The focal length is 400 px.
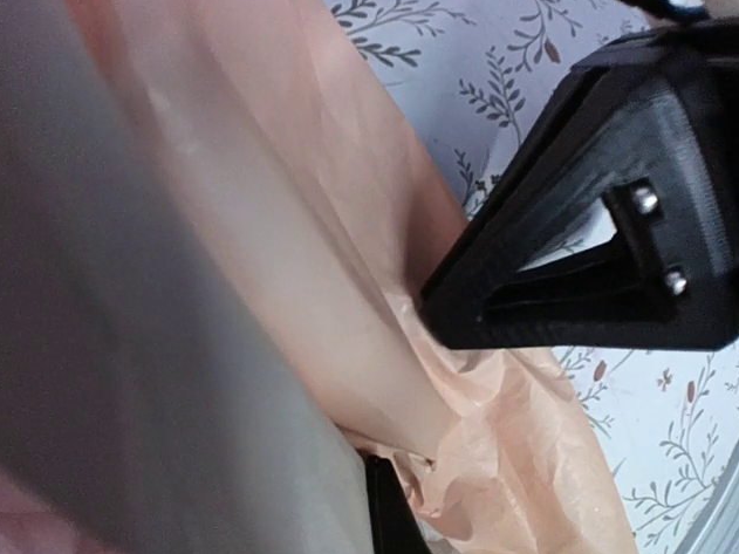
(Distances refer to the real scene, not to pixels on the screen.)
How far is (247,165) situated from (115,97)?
43 millimetres

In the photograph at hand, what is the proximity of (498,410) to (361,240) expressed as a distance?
0.06 meters

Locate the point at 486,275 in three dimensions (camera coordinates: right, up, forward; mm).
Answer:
(28, 0, 92)

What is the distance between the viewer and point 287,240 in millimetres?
92

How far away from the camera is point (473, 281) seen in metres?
0.09

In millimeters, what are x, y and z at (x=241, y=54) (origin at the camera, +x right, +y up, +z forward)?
(-37, 64, 99)

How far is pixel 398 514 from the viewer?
6.7cm

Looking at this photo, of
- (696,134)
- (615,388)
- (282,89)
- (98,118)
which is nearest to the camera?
(696,134)

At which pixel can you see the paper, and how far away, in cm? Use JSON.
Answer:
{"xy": [343, 289], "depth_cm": 9.4}

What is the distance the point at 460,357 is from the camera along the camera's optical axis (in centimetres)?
10.4

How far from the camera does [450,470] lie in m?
0.10

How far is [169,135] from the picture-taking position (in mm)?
88

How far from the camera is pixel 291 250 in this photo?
92 mm

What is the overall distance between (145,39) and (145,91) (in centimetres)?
1.9

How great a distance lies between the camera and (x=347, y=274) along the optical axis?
9.6 cm

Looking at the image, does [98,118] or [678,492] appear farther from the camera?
[678,492]

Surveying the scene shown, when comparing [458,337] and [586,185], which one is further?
[458,337]

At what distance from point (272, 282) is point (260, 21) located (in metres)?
0.08
